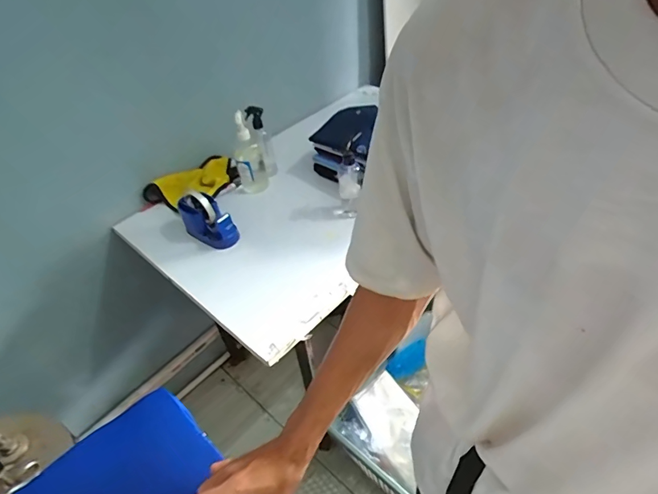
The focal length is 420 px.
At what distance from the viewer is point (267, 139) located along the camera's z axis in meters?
1.095

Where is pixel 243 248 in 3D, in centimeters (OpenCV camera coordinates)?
(-19.6, 0.5, 96.4)

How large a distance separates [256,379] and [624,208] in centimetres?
152.8

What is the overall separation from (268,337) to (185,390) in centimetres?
92.6

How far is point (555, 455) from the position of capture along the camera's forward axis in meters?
0.257

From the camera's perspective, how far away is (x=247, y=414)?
148.1 centimetres

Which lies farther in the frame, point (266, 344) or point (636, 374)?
point (266, 344)

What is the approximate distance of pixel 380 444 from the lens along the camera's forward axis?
1.156 m

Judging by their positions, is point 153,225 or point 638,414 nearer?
point 638,414

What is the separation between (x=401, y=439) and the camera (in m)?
1.163

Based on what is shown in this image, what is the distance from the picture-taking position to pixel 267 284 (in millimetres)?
873

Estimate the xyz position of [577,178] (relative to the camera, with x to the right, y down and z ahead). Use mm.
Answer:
(108, -30, 182)

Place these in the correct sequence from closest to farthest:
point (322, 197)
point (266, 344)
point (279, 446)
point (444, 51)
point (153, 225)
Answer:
point (444, 51) → point (279, 446) → point (266, 344) → point (153, 225) → point (322, 197)

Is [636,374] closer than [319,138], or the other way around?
[636,374]

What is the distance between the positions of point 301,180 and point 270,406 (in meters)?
0.791

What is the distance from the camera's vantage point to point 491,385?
0.961 feet

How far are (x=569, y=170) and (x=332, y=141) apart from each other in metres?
0.906

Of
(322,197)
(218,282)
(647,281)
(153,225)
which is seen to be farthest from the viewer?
(322,197)

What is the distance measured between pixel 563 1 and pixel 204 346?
146.0 centimetres

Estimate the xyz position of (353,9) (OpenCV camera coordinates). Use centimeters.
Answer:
(7.8, -74.3, 131.8)

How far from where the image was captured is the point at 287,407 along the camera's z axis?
1.463 m

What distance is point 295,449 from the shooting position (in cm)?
47.3

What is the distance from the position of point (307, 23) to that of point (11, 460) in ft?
3.859
